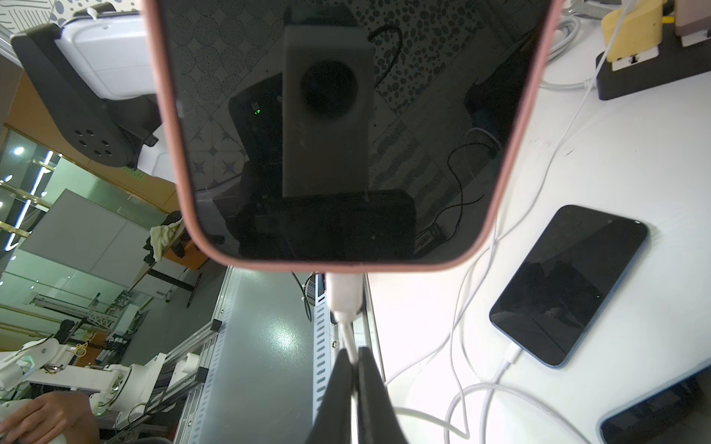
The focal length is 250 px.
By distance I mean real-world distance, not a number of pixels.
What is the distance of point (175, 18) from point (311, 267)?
52 millimetres

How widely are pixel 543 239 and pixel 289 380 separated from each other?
1.435 ft

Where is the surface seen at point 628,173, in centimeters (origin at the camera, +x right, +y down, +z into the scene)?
(28.6, -4.8, 26.8)

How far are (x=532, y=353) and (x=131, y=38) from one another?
44.6 cm

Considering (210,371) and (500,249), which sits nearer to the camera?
(500,249)

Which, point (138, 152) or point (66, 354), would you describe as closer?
point (138, 152)

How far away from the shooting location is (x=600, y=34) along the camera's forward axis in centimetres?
37.6

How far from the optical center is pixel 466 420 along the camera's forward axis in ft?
0.836

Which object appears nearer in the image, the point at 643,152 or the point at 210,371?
the point at 643,152

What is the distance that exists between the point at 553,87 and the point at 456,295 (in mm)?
325

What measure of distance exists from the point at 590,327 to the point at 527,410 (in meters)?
0.088

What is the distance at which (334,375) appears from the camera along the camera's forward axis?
0.079 meters

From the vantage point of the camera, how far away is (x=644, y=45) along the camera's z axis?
0.283m

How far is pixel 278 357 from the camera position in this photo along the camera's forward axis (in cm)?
50.1

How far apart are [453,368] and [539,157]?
0.276 m

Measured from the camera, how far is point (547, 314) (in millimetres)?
250

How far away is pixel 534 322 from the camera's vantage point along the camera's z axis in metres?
0.253

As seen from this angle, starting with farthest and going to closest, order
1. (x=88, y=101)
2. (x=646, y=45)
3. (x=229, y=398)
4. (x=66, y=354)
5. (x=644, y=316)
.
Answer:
(x=66, y=354)
(x=229, y=398)
(x=646, y=45)
(x=88, y=101)
(x=644, y=316)

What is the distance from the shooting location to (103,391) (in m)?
0.699

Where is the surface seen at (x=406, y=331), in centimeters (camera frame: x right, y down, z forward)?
(6.9, 13.9, 34.9)

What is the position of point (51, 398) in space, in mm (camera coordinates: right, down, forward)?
(-654, 354, 543)

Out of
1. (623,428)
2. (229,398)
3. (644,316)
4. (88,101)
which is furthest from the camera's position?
(229,398)

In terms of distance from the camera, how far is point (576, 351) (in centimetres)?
22.8
